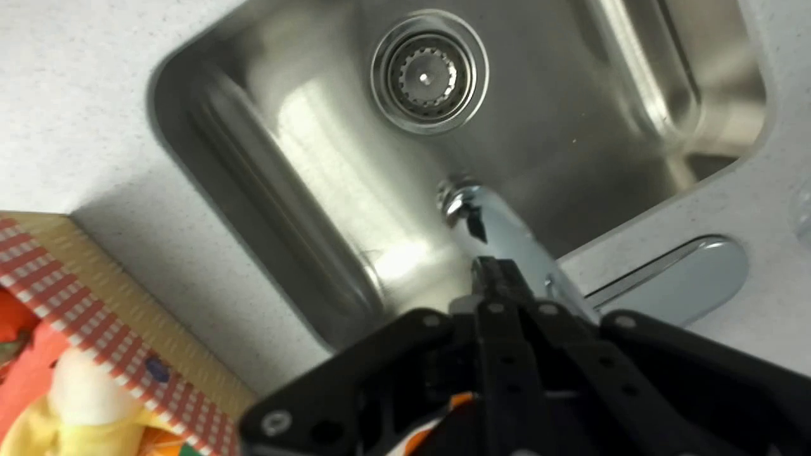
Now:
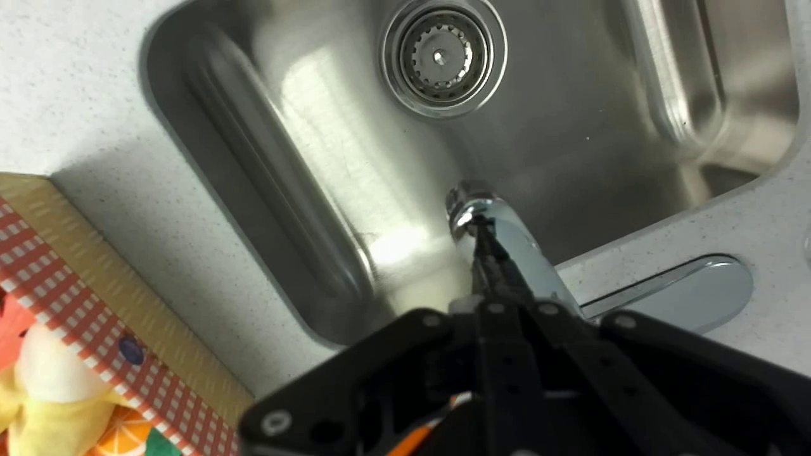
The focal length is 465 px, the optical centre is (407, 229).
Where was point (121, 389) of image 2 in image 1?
[152, 404]
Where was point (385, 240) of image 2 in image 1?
[389, 256]
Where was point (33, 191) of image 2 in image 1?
[55, 228]
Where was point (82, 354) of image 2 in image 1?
[113, 373]
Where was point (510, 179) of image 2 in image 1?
[505, 186]
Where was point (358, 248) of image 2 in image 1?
[365, 265]
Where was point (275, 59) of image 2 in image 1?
[270, 93]
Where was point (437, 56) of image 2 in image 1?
[423, 77]
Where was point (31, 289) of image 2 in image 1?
[63, 314]
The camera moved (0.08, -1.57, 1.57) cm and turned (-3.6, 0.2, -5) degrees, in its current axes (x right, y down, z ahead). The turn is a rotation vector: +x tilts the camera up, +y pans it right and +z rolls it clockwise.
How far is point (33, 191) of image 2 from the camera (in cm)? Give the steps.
Match in image 1: (55, 228)
Lens distortion: small
With the camera's turn undone = (55, 228) rotated by (3.6, -0.2, 5) degrees = (54, 168)
Disparity in y = 168 - 191 = -23 px
Pixels from centre = 168 - 229 = -61 px
Depth = (focal length × move down - pixels from centre × move ahead) / disparity = (465 × (-1.57) - (-61) × 1.57) / (-23) = (-730.05 - (-95.77)) / (-23) = -634.28 / (-23) = 27.6 cm
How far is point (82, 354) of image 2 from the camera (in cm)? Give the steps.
Match in image 1: (113, 373)
Lens distortion: small
With the camera's turn undone = (113, 373) rotated by (3.6, -0.2, 5) degrees = (105, 316)
Disparity in y = 316 - 354 = -38 px
Pixels from centre = 316 - 229 = 87 px
Depth = (focal length × move down - pixels from centre × move ahead) / disparity = (465 × (-1.57) - 87 × 1.57) / (-38) = (-730.05 - 136.59) / (-38) = -866.64 / (-38) = 22.8 cm
